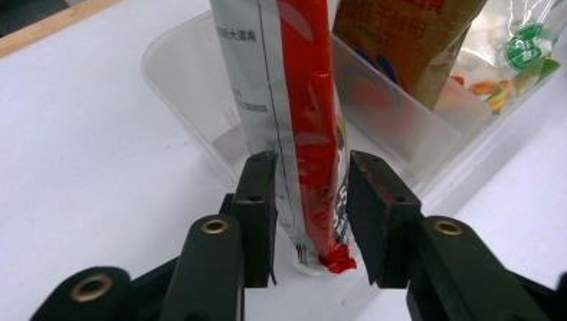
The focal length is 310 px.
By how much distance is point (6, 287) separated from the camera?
189 mm

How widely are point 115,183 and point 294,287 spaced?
14.3 cm

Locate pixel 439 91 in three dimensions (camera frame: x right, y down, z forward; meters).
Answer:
(0.090, -0.040, 0.179)

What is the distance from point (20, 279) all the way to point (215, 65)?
179 millimetres

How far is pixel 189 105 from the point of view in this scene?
0.197 meters

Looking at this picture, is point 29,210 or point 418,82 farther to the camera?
point 29,210

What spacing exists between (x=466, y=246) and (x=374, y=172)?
0.033 metres

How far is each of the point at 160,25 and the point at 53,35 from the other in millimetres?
99

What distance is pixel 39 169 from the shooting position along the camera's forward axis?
22.6 cm

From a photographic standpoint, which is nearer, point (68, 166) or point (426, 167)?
point (426, 167)

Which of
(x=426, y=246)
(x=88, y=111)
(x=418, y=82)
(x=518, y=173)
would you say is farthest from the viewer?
(x=88, y=111)

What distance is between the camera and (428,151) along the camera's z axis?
19.3 centimetres

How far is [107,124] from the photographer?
24.4 centimetres

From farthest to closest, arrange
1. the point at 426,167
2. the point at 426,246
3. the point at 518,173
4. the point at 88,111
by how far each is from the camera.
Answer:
the point at 88,111 > the point at 518,173 > the point at 426,167 > the point at 426,246

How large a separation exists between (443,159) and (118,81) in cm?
25.7

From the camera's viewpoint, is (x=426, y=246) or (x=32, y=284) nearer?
(x=426, y=246)

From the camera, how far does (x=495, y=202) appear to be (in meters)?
0.216

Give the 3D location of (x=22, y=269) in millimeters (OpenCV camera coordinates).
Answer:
(-164, 69, 194)

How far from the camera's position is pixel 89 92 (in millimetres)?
258

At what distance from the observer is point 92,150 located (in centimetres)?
23.3

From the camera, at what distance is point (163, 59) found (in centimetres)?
16.0

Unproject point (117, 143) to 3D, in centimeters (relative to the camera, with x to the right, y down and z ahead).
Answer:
(-12.6, -1.3, 23.6)
